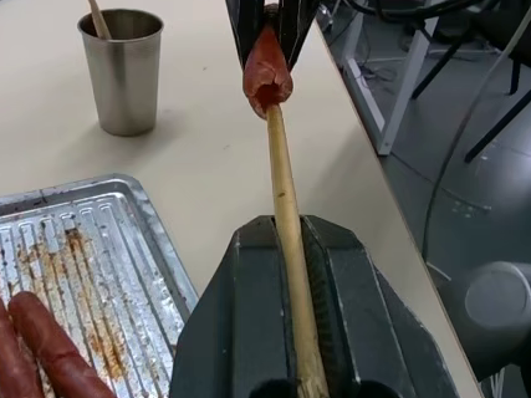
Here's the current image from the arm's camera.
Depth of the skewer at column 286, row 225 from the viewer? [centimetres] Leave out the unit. 9
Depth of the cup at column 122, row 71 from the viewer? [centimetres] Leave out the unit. 37
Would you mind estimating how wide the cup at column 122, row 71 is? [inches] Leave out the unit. 2
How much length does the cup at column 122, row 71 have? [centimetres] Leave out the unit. 10
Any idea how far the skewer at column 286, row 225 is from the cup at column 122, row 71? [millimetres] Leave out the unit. 311
